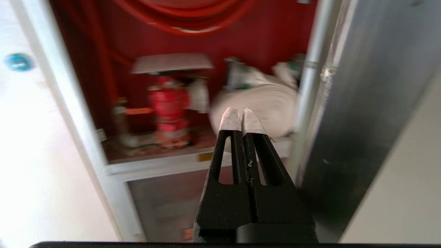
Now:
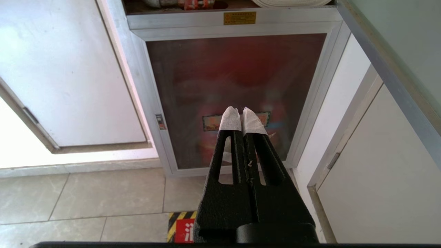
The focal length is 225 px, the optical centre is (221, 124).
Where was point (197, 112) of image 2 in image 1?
[176, 227]
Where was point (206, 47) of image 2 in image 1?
[183, 178]
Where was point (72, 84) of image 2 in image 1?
[44, 203]
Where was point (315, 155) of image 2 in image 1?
out of view
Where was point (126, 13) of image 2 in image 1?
[108, 162]
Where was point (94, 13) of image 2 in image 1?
[72, 144]
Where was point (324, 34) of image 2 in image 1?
[286, 157]
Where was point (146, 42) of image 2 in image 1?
[127, 181]
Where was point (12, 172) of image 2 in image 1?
out of view
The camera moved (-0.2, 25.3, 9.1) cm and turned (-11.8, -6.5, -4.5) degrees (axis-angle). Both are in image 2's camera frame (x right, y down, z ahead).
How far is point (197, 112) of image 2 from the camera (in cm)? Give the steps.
Match in image 1: (176, 227)
Lens distortion: small
With the camera's turn undone = (176, 227) rotated by (11.8, 6.5, 4.5) degrees = (199, 171)
Disparity in y = 171 - 112 = 59 px
Pixels from centre = 171 - 124 = 47 px
Depth = (focal length * move down - pixels from centre * move ahead) / disparity = (225 * 25.3 - 47 * 9.1) / 59 = (5692.5 - 427.7) / 59 = 5264.8 / 59 = 89.2 cm
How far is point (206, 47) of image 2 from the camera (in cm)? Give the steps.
Match in image 1: (183, 178)
Lens distortion: small
With the camera's turn undone = (183, 178) rotated by (11.8, 6.5, 4.5) degrees = (207, 128)
Disparity in y = 128 - 47 = 81 px
Pixels from centre = 128 - 124 = 4 px
Depth = (focal length * move down - pixels from centre * move ahead) / disparity = (225 * 25.3 - 4 * 9.1) / 81 = (5692.5 - 36.4) / 81 = 5656.1 / 81 = 69.8 cm
